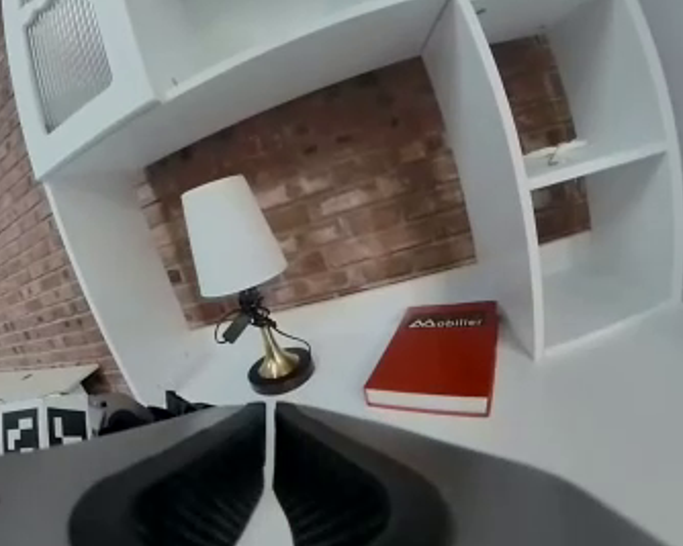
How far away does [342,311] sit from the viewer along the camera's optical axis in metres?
0.675

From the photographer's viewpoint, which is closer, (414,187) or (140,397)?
(140,397)

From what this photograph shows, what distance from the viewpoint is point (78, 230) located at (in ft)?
1.429

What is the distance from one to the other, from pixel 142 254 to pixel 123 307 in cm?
14.5

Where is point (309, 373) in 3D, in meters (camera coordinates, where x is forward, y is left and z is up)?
(0.556, 0.054, -0.185)

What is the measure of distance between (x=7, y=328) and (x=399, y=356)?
162.9 centimetres

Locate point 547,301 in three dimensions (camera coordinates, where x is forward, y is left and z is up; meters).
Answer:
(0.535, -0.376, -0.055)

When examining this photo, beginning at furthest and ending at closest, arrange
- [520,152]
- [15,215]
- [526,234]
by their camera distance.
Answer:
[15,215], [526,234], [520,152]

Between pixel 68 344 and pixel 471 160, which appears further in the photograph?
pixel 68 344

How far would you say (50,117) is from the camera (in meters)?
0.332

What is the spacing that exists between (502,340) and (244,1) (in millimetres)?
805

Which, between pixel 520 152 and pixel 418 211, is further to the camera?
pixel 418 211

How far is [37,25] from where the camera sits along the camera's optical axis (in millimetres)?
273

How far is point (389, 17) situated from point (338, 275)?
522 millimetres

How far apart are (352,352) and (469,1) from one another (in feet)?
1.907

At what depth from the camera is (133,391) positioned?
501 millimetres

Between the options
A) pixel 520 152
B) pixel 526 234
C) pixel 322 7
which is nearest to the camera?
pixel 520 152

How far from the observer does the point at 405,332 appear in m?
0.554

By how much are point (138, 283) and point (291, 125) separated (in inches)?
19.17

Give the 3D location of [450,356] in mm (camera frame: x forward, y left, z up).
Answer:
(457, -164, -124)

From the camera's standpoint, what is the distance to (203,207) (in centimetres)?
43.3

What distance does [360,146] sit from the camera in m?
0.633

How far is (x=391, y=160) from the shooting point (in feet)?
2.104
